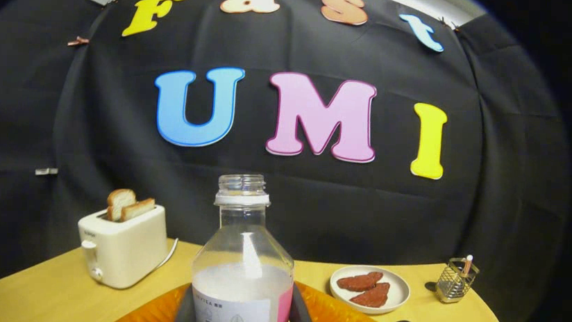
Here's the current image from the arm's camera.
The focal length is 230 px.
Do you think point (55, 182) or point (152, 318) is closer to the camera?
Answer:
Point (152, 318).
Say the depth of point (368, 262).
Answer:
About 28 inches.
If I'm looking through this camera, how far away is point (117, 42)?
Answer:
About 27 inches.
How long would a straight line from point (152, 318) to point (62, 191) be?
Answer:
About 45 inches.
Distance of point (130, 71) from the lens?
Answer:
About 27 inches.
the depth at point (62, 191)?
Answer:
About 26 inches.
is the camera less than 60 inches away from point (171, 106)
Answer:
Yep.
